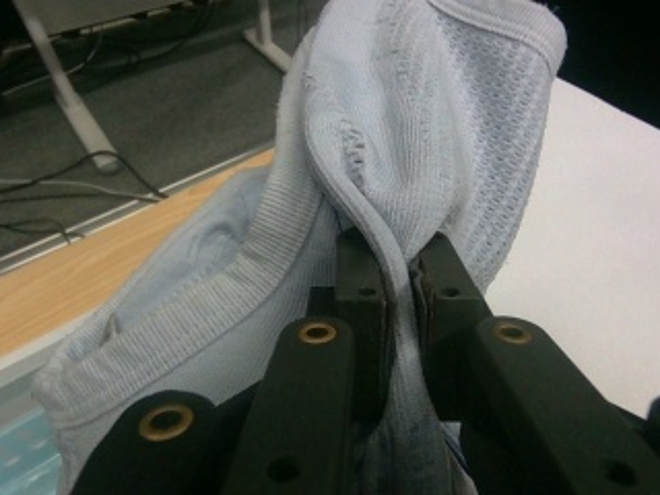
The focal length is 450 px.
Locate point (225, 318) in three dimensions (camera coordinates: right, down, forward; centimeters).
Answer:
(-2.5, 1.7, 11.0)

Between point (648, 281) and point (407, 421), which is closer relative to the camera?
point (407, 421)

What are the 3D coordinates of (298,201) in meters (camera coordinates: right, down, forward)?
(-0.008, -0.011, 0.109)

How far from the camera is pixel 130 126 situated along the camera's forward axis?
1487 mm

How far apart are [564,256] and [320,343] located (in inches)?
15.43

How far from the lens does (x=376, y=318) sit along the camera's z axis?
0.079 metres

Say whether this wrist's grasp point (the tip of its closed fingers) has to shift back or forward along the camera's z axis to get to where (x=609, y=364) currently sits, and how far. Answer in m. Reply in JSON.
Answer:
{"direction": "forward", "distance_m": 0.223}

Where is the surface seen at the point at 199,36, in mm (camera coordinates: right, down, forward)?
(-543, -879, 1864)

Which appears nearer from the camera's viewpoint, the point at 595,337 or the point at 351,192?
the point at 351,192

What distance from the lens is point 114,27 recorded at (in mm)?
1878

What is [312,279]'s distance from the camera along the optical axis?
0.111m

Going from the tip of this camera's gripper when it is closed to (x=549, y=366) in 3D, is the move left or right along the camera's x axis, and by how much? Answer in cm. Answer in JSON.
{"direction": "right", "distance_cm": 1.7}

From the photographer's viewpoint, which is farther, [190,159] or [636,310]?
[190,159]

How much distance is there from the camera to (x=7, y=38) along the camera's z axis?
1.641 metres

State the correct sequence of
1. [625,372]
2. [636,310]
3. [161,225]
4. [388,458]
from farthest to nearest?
1. [161,225]
2. [636,310]
3. [625,372]
4. [388,458]

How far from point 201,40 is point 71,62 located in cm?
49.3

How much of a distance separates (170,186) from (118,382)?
1.305 meters

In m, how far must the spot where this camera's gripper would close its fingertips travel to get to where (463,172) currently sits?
0.034

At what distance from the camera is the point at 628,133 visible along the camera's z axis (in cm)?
51.9

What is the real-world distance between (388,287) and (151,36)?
2.099 meters

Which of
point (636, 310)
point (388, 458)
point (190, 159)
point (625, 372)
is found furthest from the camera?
point (190, 159)

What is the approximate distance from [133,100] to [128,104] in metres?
0.024

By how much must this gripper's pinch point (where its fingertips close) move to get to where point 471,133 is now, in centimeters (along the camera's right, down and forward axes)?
(2.4, -3.8, 0.9)

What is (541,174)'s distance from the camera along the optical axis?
46.7cm

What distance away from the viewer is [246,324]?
11.1cm

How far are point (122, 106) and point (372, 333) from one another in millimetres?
1722

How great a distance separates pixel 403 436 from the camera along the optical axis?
0.263 feet
